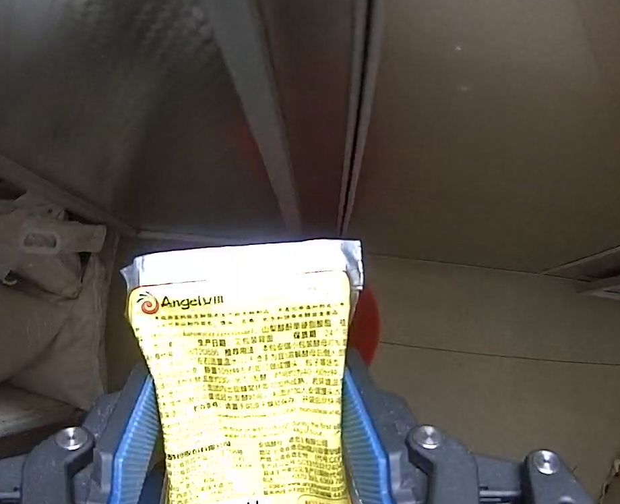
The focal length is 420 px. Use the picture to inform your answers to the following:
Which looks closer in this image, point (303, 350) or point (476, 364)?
point (303, 350)

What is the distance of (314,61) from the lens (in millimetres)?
190

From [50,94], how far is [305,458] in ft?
0.892

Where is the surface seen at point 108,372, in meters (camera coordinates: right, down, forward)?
(-0.377, 0.232, 0.681)

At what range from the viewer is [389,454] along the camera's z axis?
75 mm

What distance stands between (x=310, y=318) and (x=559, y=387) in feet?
2.645

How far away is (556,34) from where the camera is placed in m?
0.128

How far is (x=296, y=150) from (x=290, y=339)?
0.230 meters

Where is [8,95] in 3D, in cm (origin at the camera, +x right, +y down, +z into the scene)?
(-21.5, -11.7, 22.1)

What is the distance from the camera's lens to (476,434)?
26.16 inches

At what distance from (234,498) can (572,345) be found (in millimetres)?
825

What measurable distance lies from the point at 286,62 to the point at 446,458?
188 mm

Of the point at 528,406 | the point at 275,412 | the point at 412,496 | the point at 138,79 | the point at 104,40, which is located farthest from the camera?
the point at 528,406

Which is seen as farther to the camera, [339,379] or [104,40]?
[104,40]

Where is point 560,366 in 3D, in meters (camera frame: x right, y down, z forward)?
(0.509, 0.222, 0.684)

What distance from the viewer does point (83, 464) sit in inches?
2.56

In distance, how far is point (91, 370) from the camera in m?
0.625

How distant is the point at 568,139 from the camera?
21.5 cm

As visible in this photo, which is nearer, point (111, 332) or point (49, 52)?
point (49, 52)

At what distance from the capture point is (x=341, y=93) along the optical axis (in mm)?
219

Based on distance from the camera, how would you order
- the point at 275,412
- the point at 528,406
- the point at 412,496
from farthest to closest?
the point at 528,406
the point at 275,412
the point at 412,496

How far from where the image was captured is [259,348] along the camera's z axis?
10.1cm
